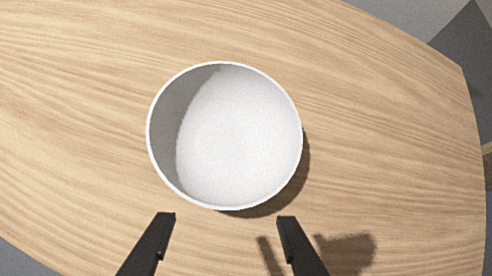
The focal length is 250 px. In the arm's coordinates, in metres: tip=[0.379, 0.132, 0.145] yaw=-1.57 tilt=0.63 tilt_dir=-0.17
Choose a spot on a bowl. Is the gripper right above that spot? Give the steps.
Bowl: at (224, 136)
Going straight down, the gripper lands at: (208, 218)
Gap right in the image ≈ 0.013 m
Gap up in the image ≈ 0.089 m
Image right, in the arm's axes = (cos(yaw), sin(yaw)) = (cos(-1.57), sin(-1.57)) = (0.001, -1.000)
Image up, in the arm's axes = (-sin(yaw), cos(yaw)) = (1.000, 0.001)
Move = gap right × image right + gap up × image up = 0.013 × (0.001, -1.000) + 0.089 × (1.000, 0.001) = (0.089, -0.013) m
Goal = tip + move = (0.379, 0.132) + (0.089, -0.013) = (0.468, 0.119) m
Distance to move = √(0.089² + (-0.013)²) = 0.090 m
Lined up (within 0.02 m)? 0.090 ≥ 0.02, so no
